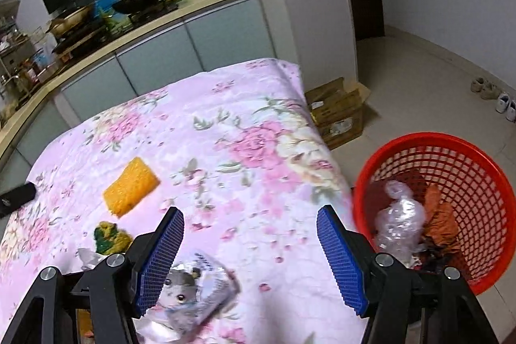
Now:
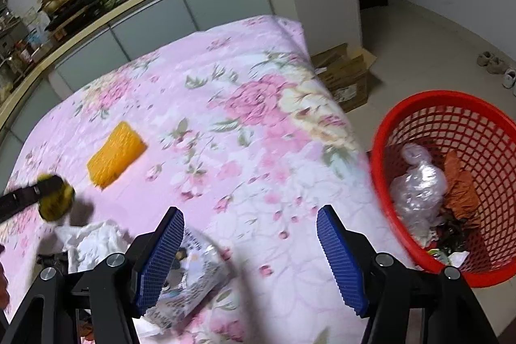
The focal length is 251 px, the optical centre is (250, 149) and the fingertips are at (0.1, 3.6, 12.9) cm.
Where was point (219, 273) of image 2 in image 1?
[227, 289]
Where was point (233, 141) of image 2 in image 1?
[237, 181]
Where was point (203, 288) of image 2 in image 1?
[214, 301]
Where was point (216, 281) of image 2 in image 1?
[224, 296]
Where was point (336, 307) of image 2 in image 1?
[321, 316]
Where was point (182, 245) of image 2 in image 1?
[195, 264]
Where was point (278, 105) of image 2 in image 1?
[276, 150]
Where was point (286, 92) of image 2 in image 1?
[283, 138]
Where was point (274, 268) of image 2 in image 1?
[271, 285]
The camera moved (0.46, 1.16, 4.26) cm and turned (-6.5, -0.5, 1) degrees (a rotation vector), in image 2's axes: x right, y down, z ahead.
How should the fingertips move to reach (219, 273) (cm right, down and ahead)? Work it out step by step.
Match in image 1: (227, 289)
Lens distortion: too large to triangulate
Depth ≈ 14.3 cm
Right of the camera ≈ -1.9 cm
Down from the camera ≈ 7.8 cm
From the fingertips = (right, down, depth) − fingertips = (-1.9, 7.8, 14.3) − (0.1, 3.6, 12.9) = (-2.0, 4.2, 1.4) cm
Would closing now pinch that exact spot? no
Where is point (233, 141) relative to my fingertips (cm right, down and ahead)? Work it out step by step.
Match in image 1: (237, 181)
Lens distortion: small
Without the rotation = (237, 181) rotated by (6.5, 0.5, -1) degrees = (240, 153)
Parallax in y = 153 − 141 = 12 px
Pixels from centre = 153 − 149 = 4 px
Depth = (focal length × move down − pixels from centre × move ahead) / parallax = (251 × 1.16 − 4 × 4.26) / 12 = (291.16 − 17.04) / 12 = 274.12 / 12 = 22.8 cm
Right of the camera = (x − centre x) × depth / focal length = (233 − 250) × 22.8 / 251 = -1.5 cm
Down from the camera = (y − centre y) × depth / focal length = (141 − 149) × 22.8 / 251 = -0.7 cm
From the fingertips = (right, down, depth) − fingertips = (-1.5, -0.7, 22.8) − (0.1, 3.6, 12.9) = (-1.6, -4.3, 9.9) cm
Would closing now pinch that exact spot? no
